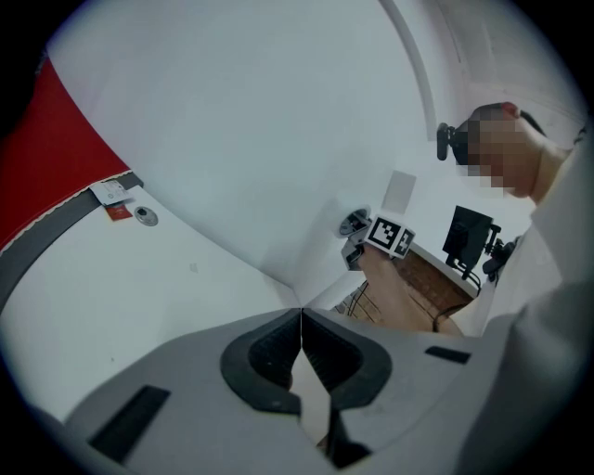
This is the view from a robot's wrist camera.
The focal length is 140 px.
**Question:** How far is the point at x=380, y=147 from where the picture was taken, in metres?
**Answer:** about 0.566 m

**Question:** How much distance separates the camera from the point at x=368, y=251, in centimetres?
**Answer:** about 30.6 cm

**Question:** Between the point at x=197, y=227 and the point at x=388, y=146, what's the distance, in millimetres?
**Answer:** about 951 mm

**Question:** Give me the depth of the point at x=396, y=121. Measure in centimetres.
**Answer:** about 51.4 cm

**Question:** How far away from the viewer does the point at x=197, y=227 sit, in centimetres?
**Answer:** about 44.7 cm

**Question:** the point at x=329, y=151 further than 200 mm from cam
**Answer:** yes

